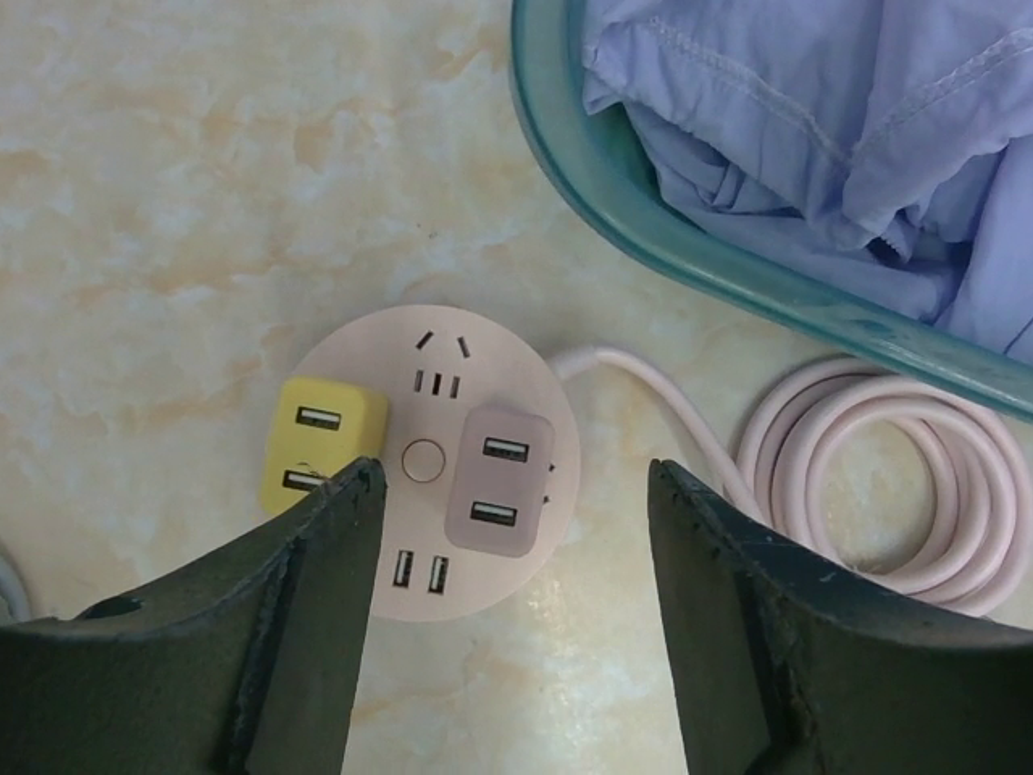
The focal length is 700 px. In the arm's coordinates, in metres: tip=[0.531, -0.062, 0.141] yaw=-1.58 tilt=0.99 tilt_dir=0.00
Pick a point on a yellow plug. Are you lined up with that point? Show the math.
Yellow plug: at (330, 418)
Spot straight below the gripper: (516, 477)
Error right in the picture: about -0.052 m
Error up in the picture: about 0.016 m
Picture right, in the arm's axes = (cos(yaw), sin(yaw)) = (cos(-1.58), sin(-1.58)) = (-0.009, -1.000)
Picture up, in the arm's axes = (-sin(yaw), cos(yaw)) = (1.000, -0.009)
Move = error right * picture right + error up * picture up = -0.052 * (-0.009, -1.000) + 0.016 * (1.000, -0.009) = (0.016, 0.052) m
New position = tip + move = (0.531, -0.062) + (0.016, 0.052) = (0.547, -0.010) m
Length of the move = sqrt(0.016^2 + 0.052^2) = 0.054 m
Lined up (within 0.02 m)? 0.054 >= 0.02, so no
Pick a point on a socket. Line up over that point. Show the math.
Socket: at (454, 370)
Spot straight below the gripper: (516, 477)
Error right in the picture: about -0.021 m
Error up in the picture: about 0.036 m
Picture right, in the arm's axes = (cos(yaw), sin(yaw)) = (cos(-1.58), sin(-1.58)) = (-0.009, -1.000)
Picture up, in the arm's axes = (-sin(yaw), cos(yaw)) = (1.000, -0.009)
Move = error right * picture right + error up * picture up = -0.021 * (-0.009, -1.000) + 0.036 * (1.000, -0.009) = (0.036, 0.021) m
New position = tip + move = (0.531, -0.062) + (0.036, 0.021) = (0.567, -0.041) m
Length of the move = sqrt(0.036^2 + 0.021^2) = 0.042 m
Lined up already (within 0.02 m)? 0.042 >= 0.02, so no
